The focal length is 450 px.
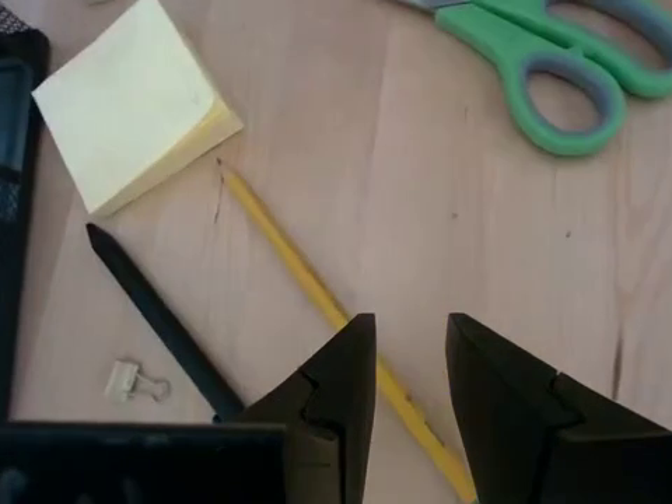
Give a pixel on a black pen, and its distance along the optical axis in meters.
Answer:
[157, 322], 0.189 meters

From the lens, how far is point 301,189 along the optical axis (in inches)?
7.73

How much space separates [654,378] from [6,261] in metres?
0.268

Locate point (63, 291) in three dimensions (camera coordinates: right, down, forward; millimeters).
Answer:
(-121, 18, 206)

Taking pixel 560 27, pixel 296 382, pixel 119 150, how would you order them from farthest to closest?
pixel 119 150, pixel 560 27, pixel 296 382

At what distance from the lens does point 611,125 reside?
0.557 feet

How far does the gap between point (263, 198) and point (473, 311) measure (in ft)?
0.327

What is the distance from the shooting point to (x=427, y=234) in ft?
0.597

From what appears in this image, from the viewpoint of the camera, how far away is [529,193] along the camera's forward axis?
0.584 feet

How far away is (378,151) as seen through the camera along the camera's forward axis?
19.4 cm

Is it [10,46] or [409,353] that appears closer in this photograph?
[409,353]

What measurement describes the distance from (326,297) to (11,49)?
0.642 ft

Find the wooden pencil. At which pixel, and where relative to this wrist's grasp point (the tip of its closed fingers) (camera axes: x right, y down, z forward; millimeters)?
(304, 280), offset (-28, -9, 73)

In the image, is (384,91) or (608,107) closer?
(608,107)

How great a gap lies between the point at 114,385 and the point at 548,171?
19.8cm

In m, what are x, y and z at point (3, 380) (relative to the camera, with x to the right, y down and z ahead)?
(-0.141, 0.055, 0.197)

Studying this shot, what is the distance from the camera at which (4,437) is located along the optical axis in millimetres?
36

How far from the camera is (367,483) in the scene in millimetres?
164

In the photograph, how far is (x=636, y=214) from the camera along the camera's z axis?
169 millimetres
